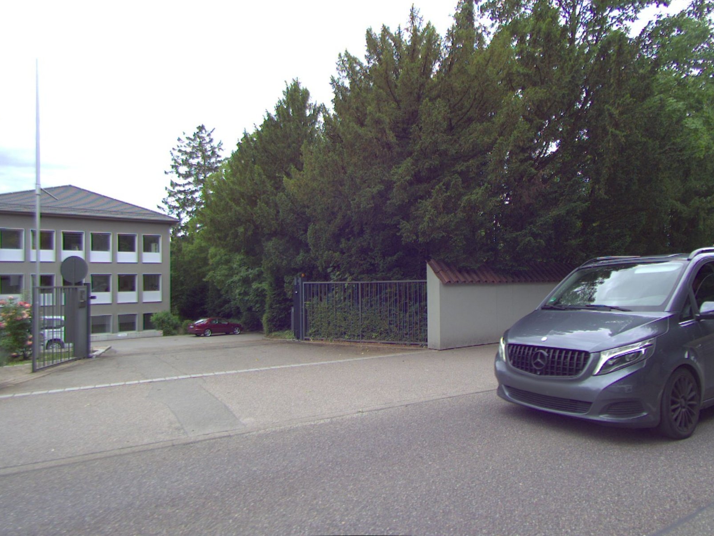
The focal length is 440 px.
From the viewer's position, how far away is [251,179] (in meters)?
15.5

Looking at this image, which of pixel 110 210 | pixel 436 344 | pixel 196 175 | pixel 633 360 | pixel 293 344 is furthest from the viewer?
pixel 196 175

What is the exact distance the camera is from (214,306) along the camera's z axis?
5665 centimetres

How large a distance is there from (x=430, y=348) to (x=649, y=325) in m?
5.05

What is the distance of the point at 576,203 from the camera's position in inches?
401

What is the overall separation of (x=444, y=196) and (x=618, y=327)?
6655mm

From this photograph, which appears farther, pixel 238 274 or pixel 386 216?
pixel 238 274

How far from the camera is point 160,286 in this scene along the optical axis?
139 ft

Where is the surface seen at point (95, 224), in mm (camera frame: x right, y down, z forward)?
(-23113, -3738, 39420)

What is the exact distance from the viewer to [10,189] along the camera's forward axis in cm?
3881

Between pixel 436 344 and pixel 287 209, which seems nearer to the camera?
pixel 436 344

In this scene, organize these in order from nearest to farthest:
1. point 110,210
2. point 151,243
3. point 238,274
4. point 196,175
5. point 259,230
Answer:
point 259,230 < point 238,274 < point 110,210 < point 151,243 < point 196,175

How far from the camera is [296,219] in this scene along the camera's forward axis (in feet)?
47.8

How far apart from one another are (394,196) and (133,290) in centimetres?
3845

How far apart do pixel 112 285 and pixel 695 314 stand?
4370 cm

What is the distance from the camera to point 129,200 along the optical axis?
43268 mm

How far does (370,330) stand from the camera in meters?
11.4

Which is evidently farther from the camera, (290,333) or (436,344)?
(290,333)

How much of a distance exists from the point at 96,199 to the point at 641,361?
46.7 m

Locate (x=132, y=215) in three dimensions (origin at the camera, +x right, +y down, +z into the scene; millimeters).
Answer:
(-20495, -4604, 40584)

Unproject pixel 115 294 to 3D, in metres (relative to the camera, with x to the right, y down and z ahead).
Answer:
(-21.85, 2.34, 40.25)

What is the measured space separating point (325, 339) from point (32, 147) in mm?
8421

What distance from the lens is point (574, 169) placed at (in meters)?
12.0
